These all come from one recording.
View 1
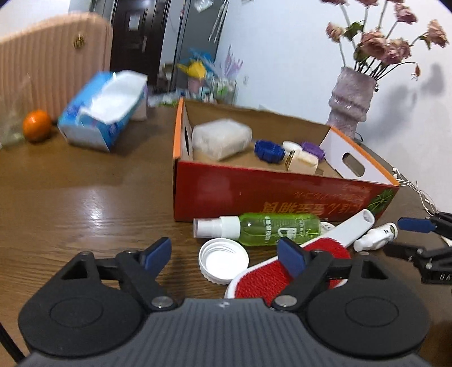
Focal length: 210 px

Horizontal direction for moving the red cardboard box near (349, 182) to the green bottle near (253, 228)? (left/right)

Left.

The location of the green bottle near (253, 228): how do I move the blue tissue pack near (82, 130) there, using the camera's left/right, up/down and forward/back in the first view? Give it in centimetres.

Right 23.6 cm / down 12.1 cm / back 6.9 cm.

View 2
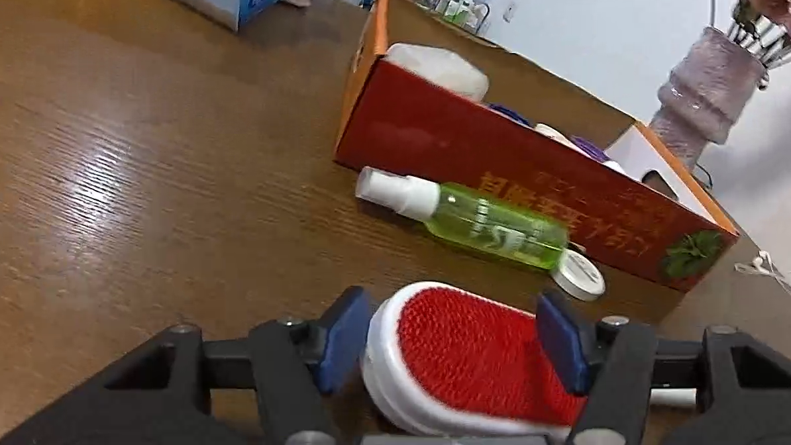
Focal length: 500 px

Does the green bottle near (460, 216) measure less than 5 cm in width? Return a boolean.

True

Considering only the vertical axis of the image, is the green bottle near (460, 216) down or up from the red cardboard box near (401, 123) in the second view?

Down.

